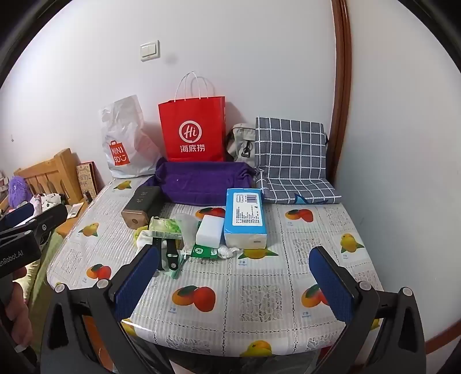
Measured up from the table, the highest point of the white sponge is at 1.8 in.
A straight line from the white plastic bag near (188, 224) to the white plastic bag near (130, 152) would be 15.1 in long.
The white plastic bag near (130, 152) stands 12.0 in high.
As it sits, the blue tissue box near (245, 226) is 2.3 in tall.
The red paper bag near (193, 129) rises 10.4 in from the table.
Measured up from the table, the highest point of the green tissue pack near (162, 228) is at 2.6 in.
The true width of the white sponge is 2.1 in.
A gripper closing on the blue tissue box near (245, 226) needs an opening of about 3.4 in.
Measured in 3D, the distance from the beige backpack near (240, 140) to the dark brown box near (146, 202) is 15.7 in.
